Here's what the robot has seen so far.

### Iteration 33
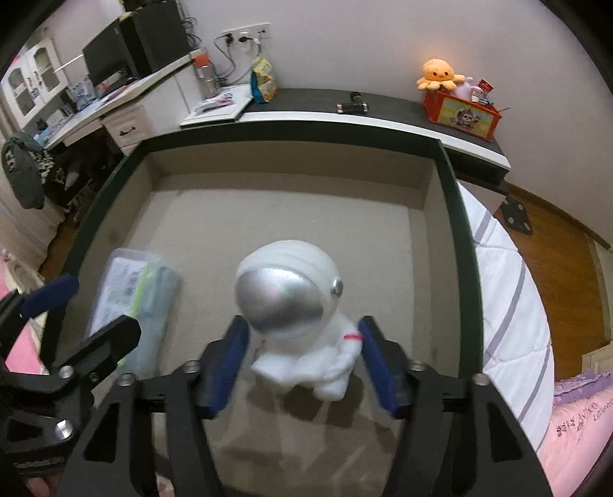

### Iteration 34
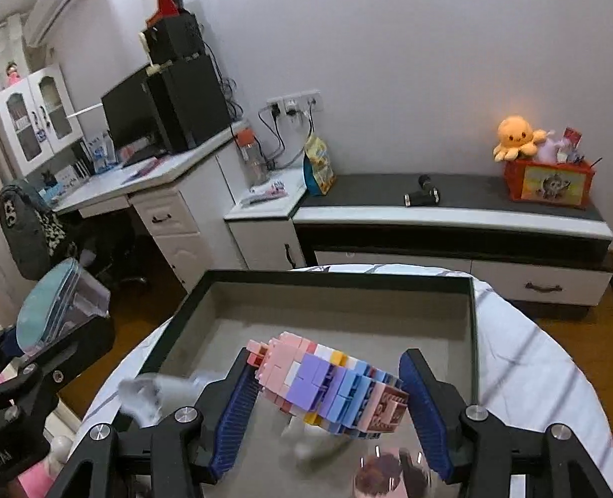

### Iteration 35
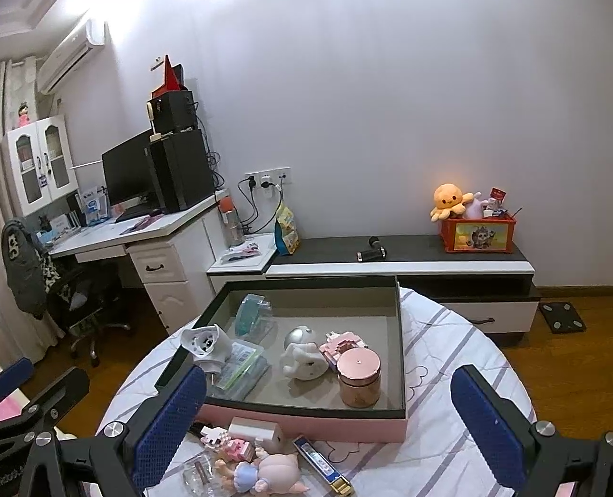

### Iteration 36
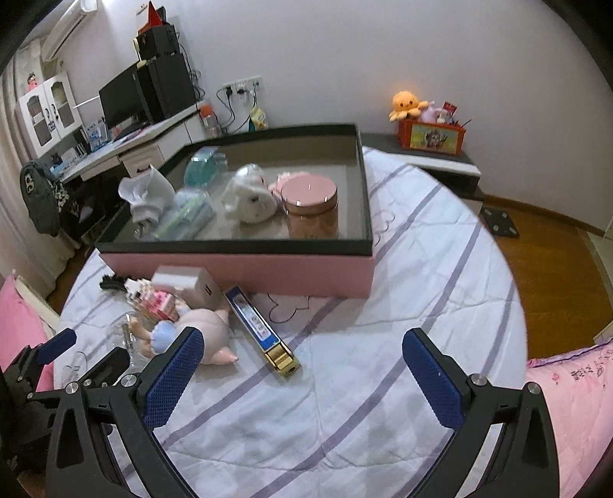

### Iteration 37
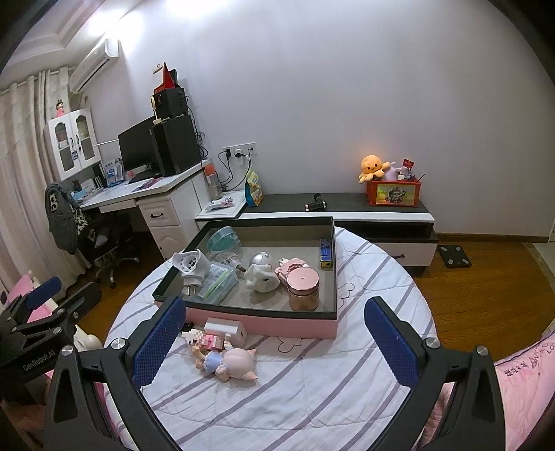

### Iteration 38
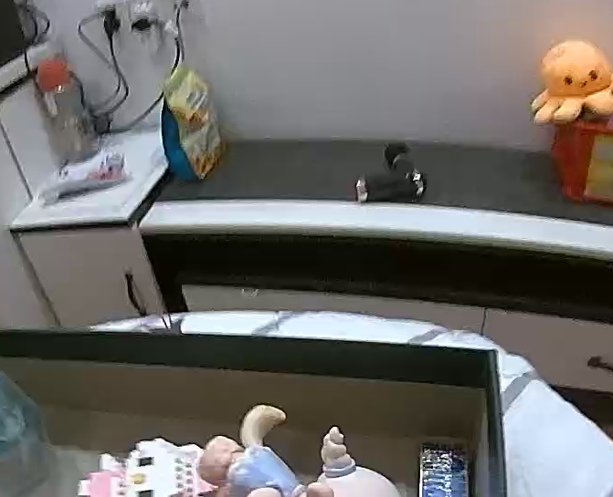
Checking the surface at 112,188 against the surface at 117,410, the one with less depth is the surface at 117,410.
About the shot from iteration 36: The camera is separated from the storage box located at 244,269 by 16.9 cm.
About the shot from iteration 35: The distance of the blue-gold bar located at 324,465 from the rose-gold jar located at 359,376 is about 9.4 cm.
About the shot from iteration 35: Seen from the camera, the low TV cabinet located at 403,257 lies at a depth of 120.8 cm.
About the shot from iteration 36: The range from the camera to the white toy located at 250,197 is 22.0 cm.
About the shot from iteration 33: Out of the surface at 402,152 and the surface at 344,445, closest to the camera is the surface at 344,445.
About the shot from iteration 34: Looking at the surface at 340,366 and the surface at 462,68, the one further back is the surface at 462,68.
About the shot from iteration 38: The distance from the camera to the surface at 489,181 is 106.1 cm.
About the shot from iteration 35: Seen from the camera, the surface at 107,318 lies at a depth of 167.0 cm.
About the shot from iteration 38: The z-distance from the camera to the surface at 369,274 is 102.5 cm.
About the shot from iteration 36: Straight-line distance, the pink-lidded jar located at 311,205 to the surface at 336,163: 17.7 cm.
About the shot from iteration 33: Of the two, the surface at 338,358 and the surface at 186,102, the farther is the surface at 186,102.
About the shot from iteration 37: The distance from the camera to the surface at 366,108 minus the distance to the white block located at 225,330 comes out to 79.9 cm.
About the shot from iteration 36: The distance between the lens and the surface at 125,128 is 122.2 cm.
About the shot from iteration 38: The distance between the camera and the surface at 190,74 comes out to 117.2 cm.
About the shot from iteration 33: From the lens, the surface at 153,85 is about 61.1 cm away.
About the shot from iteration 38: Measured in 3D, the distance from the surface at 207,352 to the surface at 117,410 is 6.3 cm.
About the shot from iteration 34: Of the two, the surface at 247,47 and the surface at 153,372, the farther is the surface at 247,47.
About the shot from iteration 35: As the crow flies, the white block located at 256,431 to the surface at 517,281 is 124.0 cm.
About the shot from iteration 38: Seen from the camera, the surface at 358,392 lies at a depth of 21.9 cm.
